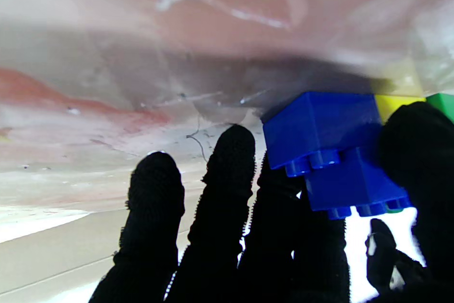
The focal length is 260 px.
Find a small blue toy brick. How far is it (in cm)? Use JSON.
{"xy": [320, 125], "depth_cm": 7.8}
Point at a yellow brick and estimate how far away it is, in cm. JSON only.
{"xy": [388, 102], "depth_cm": 9.5}
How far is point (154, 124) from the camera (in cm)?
9.0
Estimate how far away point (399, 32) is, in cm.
6.1
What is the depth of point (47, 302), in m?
0.319
